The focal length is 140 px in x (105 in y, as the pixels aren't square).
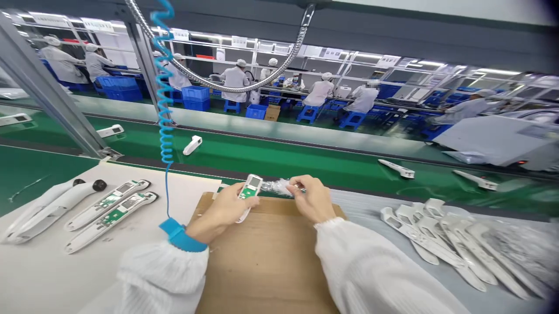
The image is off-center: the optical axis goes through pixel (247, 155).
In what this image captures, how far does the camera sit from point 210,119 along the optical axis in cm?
105.6

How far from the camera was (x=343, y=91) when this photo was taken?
2.983 m

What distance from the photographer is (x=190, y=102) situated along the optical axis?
2917 mm

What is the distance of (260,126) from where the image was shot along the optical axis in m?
1.411

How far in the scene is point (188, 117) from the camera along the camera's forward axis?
0.951 m

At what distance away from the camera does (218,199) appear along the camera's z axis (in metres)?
0.241

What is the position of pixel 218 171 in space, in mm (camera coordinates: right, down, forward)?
(-88, 63, 413)

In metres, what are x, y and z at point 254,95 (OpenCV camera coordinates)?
(0.163, -1.820, 3.126)

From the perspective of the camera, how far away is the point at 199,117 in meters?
0.989

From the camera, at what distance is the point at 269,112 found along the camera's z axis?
306.1 cm

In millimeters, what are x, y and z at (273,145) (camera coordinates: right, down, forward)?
(109, -57, 578)

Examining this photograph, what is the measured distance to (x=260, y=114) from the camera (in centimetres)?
296.8
